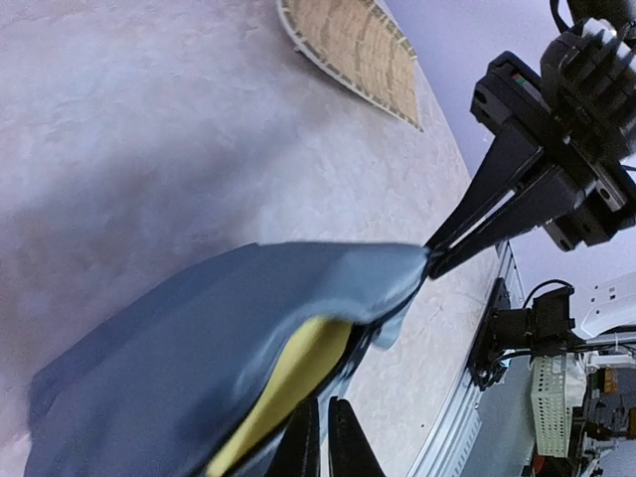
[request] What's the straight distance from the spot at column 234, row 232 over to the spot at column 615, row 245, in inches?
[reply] roughly 26.4 inches
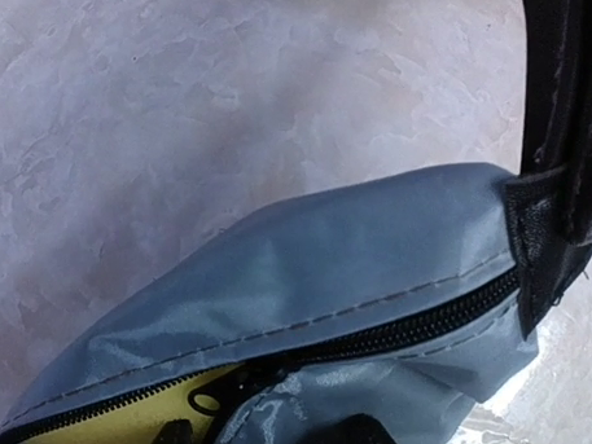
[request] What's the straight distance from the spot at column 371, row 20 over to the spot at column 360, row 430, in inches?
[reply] roughly 8.7 inches
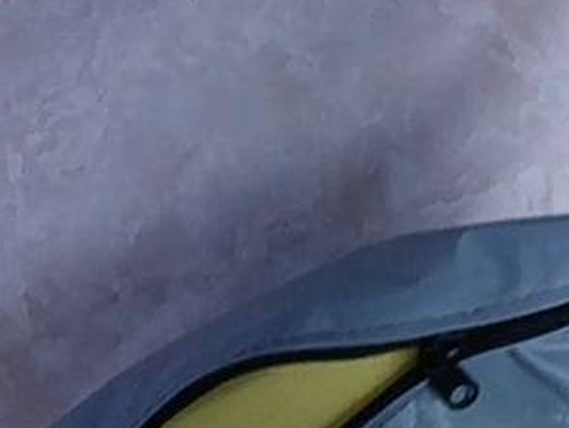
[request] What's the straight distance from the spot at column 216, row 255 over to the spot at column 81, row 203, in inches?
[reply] roughly 2.4 inches
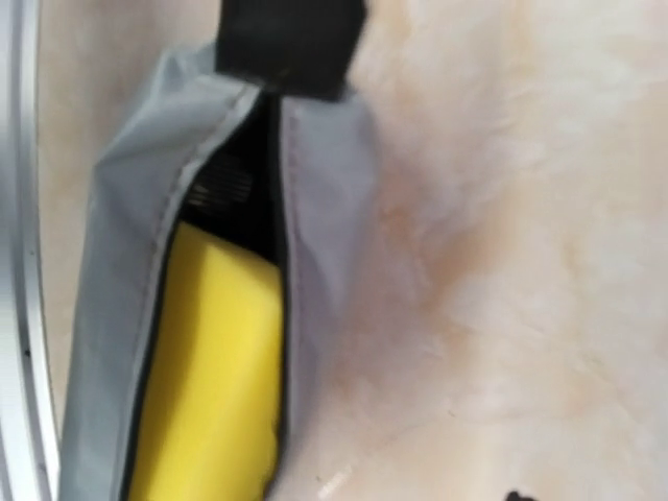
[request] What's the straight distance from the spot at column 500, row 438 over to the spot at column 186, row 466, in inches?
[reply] roughly 5.5 inches
